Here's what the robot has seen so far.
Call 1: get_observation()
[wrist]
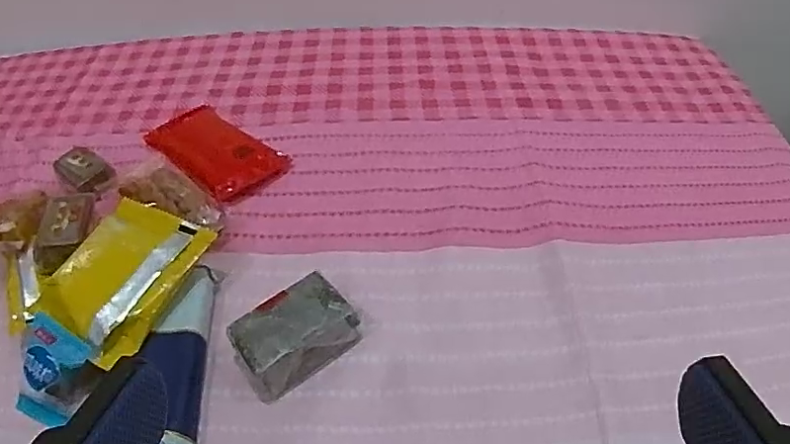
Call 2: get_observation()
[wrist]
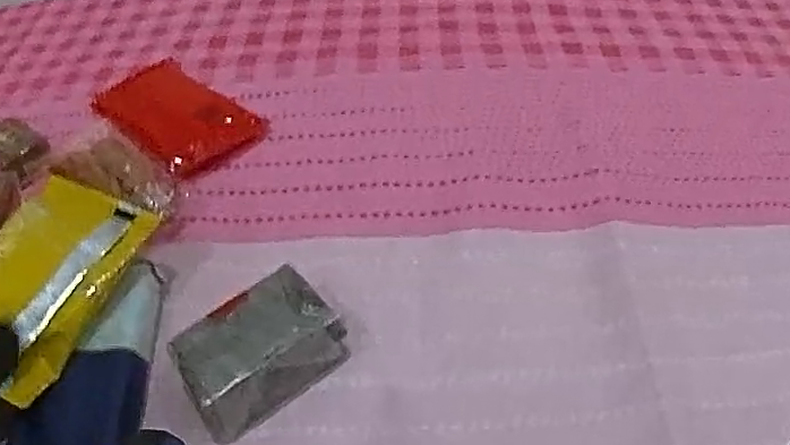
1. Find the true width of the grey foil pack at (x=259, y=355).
Around 0.043 m.
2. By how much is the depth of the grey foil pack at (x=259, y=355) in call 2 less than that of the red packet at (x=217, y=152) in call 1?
0.178 m.
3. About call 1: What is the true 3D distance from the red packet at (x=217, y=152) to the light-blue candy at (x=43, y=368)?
Around 0.201 m.
